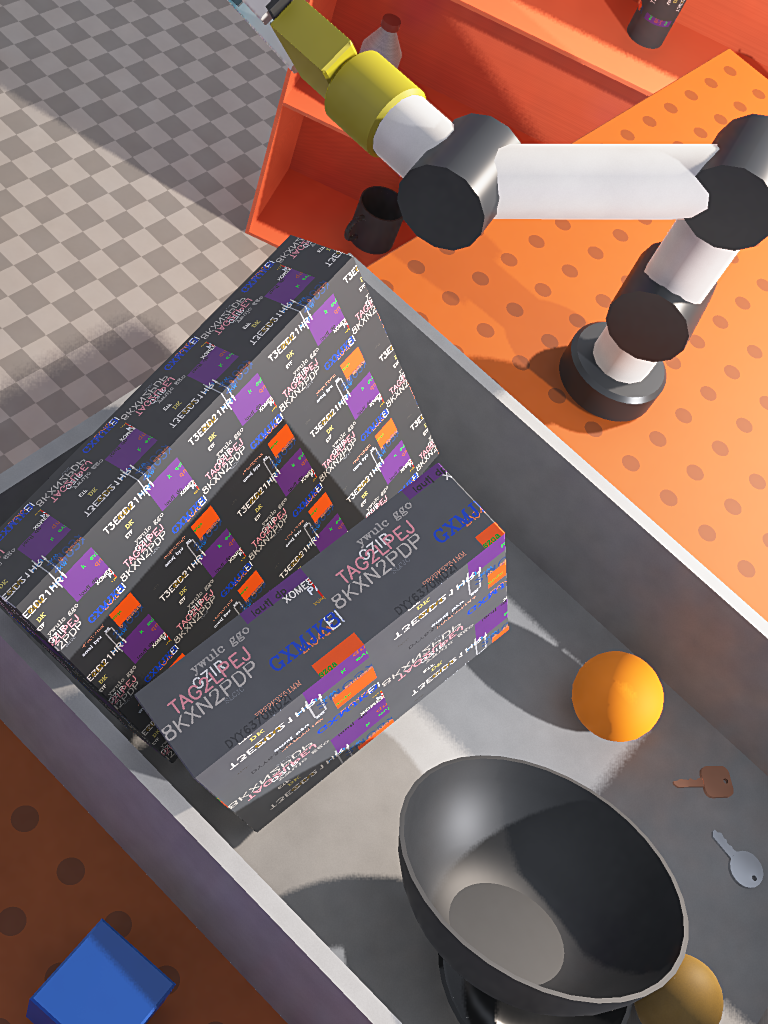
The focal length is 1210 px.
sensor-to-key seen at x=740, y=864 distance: 87.9 centimeters.
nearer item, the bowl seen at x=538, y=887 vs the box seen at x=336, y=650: The box.
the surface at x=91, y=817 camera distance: 77.4 centimeters.
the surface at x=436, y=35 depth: 207.3 centimeters.
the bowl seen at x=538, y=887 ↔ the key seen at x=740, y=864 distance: 18.1 centimeters.
